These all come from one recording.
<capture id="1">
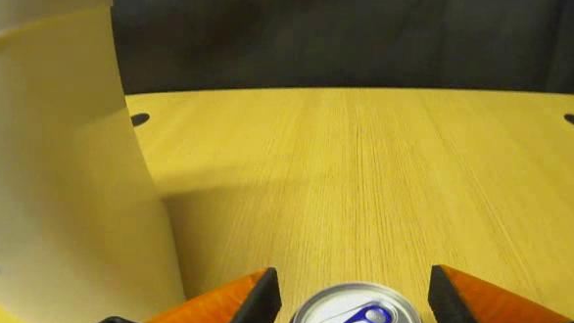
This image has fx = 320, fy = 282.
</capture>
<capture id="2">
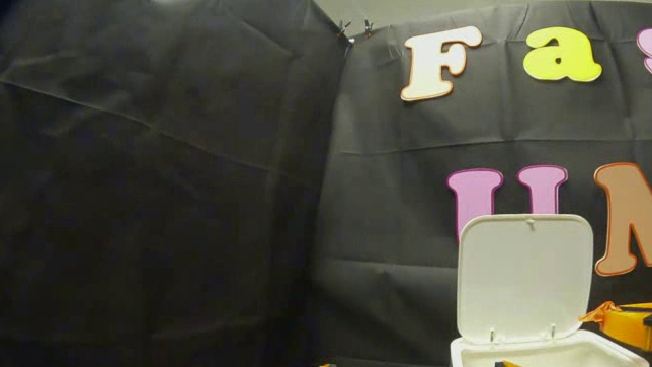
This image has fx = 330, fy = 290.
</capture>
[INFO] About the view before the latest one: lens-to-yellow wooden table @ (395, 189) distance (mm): 324
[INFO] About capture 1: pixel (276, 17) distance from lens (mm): 554
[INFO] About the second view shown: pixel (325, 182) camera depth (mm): 1017
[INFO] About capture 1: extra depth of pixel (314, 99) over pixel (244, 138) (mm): 107
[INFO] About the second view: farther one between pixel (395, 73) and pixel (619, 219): pixel (395, 73)
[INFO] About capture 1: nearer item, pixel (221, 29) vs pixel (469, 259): pixel (469, 259)
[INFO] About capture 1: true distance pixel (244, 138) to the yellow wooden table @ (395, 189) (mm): 230
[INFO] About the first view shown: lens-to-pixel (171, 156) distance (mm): 423
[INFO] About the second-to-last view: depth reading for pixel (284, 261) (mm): 257
